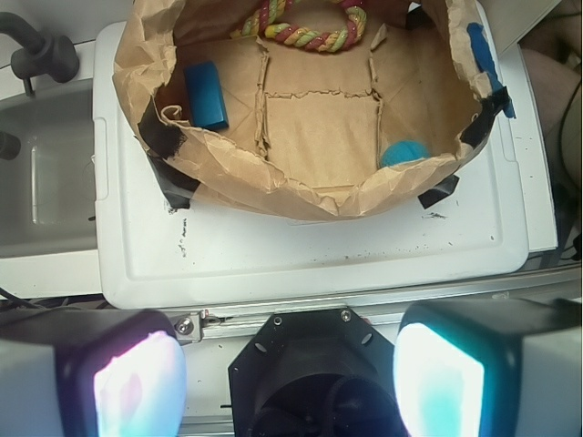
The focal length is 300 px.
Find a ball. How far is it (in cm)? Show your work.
Pixel: (404, 153)
Endpoints: (381, 156), (424, 147)
Span in pixels = √((424 - 381)² + (156 - 147)²) = 44 px
Actual span ≈ 3.5 cm
Depth = focal length × actual span / span in pixels = 300 × 3.5 / 44 = 23.9 cm
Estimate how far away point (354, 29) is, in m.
0.273
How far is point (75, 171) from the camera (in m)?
0.348
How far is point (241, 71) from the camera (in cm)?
28.8
